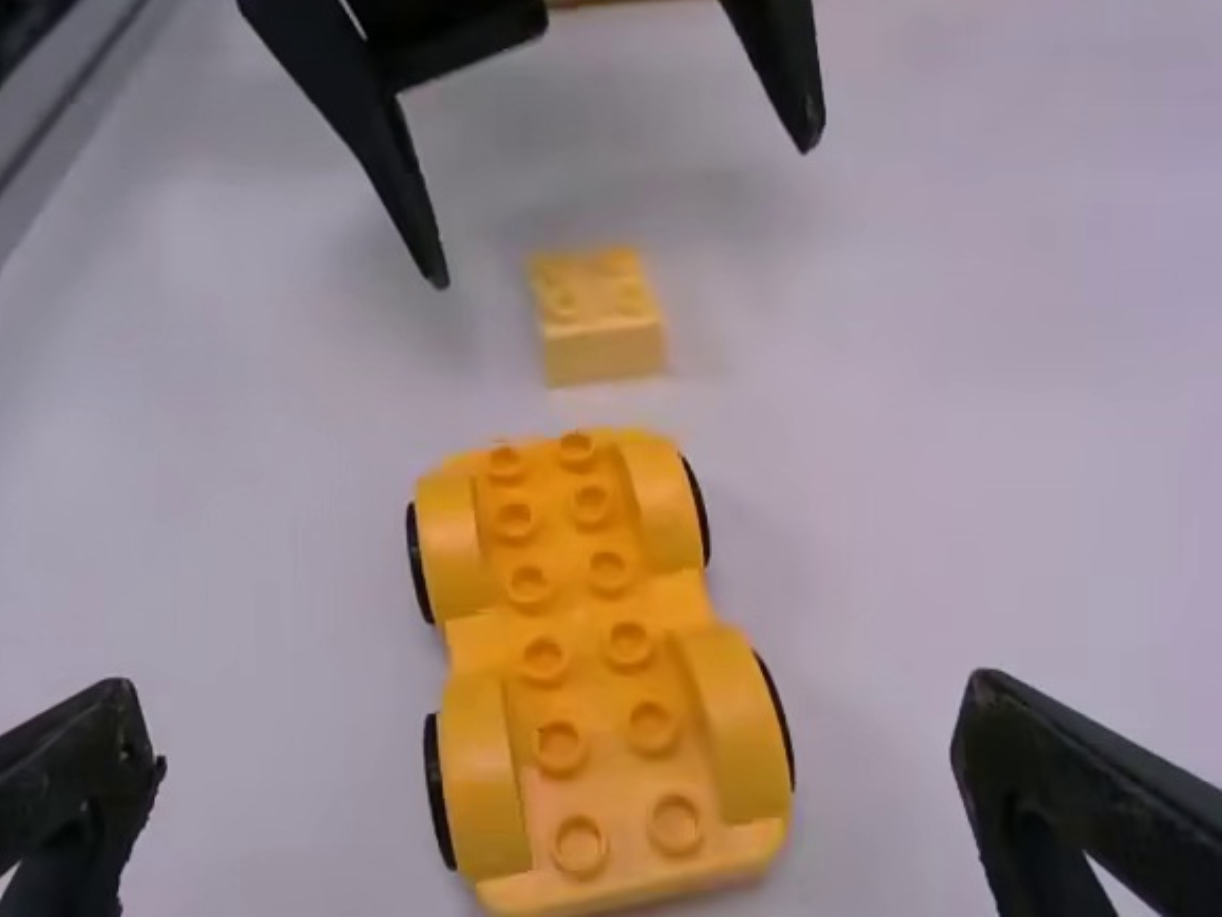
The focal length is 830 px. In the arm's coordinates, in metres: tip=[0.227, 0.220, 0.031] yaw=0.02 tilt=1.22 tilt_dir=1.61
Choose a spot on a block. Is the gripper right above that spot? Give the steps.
Block: at (598, 314)
Going straight down, the gripper lands at: (573, 854)
Offset right in the image: about 0.010 m
Offset up in the image: about 0.130 m
Image right, in the arm's axes = (cos(yaw), sin(yaw)) = (cos(0.02), sin(0.02)) = (1.000, 0.020)
Image up, in the arm's axes = (-sin(yaw), cos(yaw)) = (-0.020, 1.000)
Move = offset right * image right + offset up * image up = 0.010 * (1.000, 0.020) + 0.130 * (-0.020, 1.000) = (0.007, 0.130) m
Target = tip + move = (0.227, 0.220) + (0.007, 0.130) = (0.234, 0.350) m
Distance to move = sqrt(0.007^2 + 0.130^2) = 0.130 m
Lined up (within 0.02 m)? 0.130 >= 0.02, so no
